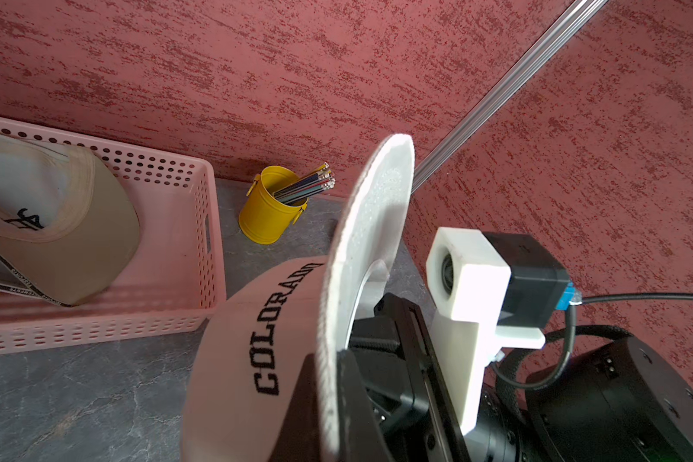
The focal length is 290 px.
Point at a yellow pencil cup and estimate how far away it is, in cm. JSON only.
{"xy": [267, 216], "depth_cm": 52.1}
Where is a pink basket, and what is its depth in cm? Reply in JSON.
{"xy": [165, 291], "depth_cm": 42.3}
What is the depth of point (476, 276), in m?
0.118
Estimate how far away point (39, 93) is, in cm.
40.9
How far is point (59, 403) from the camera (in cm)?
30.4
